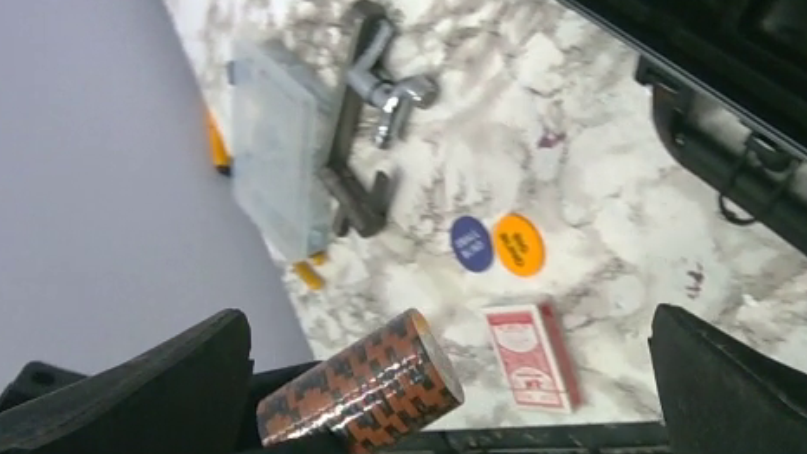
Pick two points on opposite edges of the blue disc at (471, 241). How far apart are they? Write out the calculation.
Physical size: about 4.8 cm
Edge pixels: (466, 215), (477, 271)
Apparent size = sqrt((477 - 466)^2 + (271 - 215)^2) = 57 px
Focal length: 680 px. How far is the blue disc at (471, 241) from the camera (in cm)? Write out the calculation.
Depth = focal length * physical size / apparent size = 680 * 4.8 / 57 = 57.3 cm
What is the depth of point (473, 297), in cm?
58.3
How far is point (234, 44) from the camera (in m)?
0.68
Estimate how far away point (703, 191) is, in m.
0.39
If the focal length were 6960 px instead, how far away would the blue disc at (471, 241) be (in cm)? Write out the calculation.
Depth = focal length * physical size / apparent size = 6960 * 4.8 / 57 = 586.1 cm
